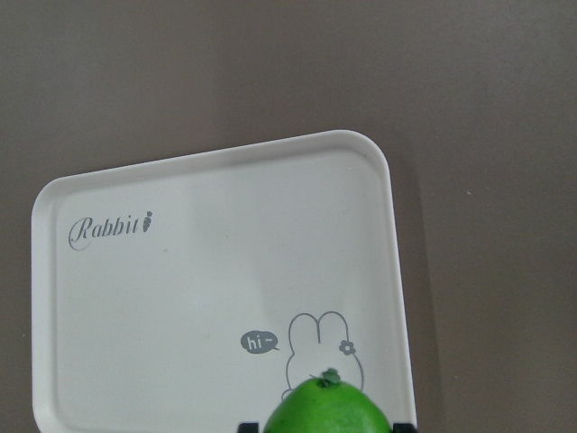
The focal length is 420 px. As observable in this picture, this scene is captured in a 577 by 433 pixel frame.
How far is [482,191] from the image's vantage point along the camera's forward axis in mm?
261

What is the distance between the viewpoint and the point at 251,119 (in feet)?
1.04

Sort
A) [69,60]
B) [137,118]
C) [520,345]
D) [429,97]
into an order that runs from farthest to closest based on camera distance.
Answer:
[69,60] → [137,118] → [429,97] → [520,345]

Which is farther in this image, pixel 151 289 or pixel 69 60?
pixel 69 60

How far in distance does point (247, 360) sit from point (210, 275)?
67mm

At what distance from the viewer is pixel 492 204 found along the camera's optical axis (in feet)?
0.85

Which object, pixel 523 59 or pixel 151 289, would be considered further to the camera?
pixel 151 289

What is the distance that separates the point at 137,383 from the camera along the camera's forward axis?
32.4cm

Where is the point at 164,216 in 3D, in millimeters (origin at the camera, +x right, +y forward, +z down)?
(-100, 332, 1)

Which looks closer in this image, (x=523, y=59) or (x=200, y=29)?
(x=523, y=59)

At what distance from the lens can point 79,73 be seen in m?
0.38

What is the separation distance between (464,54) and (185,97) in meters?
0.21

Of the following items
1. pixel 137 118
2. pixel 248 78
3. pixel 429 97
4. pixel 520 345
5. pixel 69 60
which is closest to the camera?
pixel 520 345

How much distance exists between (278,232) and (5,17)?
14.49 inches

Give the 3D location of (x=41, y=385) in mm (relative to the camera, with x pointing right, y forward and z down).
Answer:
(-208, 348, 143)

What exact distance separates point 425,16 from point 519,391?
245 millimetres

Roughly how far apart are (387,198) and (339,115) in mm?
70

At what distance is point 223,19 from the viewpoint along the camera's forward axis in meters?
0.33

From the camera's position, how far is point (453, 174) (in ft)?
0.88

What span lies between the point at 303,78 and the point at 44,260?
26.9 centimetres

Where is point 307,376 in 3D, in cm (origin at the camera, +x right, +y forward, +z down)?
(1.2, 28.2, 10.9)

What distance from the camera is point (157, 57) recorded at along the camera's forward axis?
1.152ft

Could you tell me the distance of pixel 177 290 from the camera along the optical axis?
32.2cm
